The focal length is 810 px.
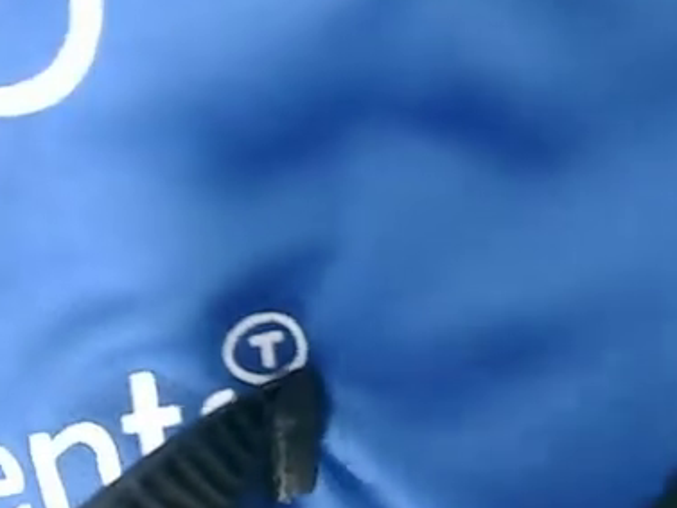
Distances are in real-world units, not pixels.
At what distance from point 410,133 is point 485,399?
0.124 ft

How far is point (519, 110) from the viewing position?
0.329 feet

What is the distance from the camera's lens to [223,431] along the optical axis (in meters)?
0.112

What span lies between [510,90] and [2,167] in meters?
0.069

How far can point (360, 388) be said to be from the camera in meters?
0.114

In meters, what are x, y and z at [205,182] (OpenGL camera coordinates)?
(-0.018, 0.010, -0.109)

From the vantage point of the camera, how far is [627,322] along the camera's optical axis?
4.10 inches

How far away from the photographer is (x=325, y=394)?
0.116 meters

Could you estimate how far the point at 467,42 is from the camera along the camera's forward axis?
0.099 meters

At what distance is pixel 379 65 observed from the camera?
4.00 inches

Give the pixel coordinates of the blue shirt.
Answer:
(491, 157)

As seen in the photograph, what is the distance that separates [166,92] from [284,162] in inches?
0.69

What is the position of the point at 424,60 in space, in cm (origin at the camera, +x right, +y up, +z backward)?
(1.1, 2.4, -10.1)

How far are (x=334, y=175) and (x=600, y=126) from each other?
34 mm

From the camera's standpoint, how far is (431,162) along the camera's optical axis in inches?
4.12
